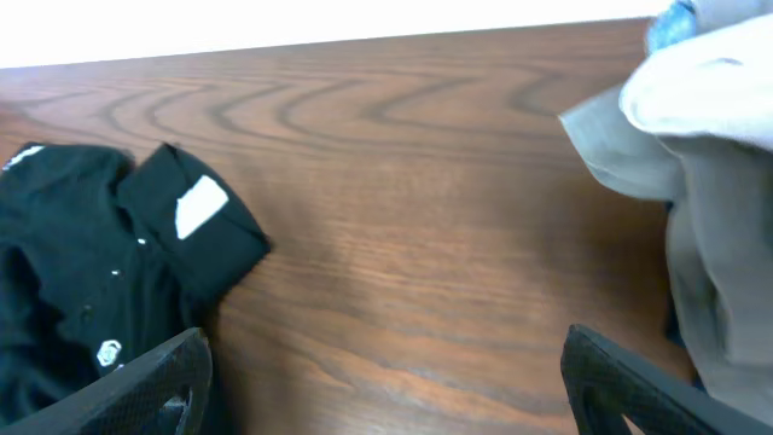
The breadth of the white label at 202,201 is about 2 inches.
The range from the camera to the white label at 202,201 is 15 inches.
